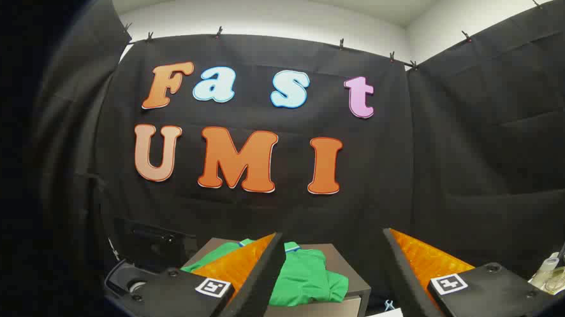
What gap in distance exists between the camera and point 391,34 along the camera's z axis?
176.8cm

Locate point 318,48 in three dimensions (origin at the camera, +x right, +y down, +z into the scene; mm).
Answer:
(211, -907, 1288)

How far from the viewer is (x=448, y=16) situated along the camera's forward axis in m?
1.10

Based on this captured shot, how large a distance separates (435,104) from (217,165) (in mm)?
1394

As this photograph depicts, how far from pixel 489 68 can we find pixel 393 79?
2.499 feet

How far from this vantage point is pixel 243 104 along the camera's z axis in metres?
1.13

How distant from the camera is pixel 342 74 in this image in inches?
49.52

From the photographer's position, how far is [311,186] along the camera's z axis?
42.53 inches

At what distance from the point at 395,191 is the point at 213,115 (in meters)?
1.19

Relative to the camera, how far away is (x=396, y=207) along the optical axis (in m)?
1.12

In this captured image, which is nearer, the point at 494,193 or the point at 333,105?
the point at 494,193

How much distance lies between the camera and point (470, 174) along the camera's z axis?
76.5 cm

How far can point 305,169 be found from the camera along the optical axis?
109.3 cm

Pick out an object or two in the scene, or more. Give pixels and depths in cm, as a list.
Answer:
- folded green shirt (305, 282): 35.3 cm

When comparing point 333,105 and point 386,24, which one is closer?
point 333,105

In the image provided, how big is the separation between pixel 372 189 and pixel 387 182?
0.12m

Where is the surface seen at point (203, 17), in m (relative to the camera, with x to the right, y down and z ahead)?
(-0.918, -1.531, 1.494)

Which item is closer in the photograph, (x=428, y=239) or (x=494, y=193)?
(x=494, y=193)
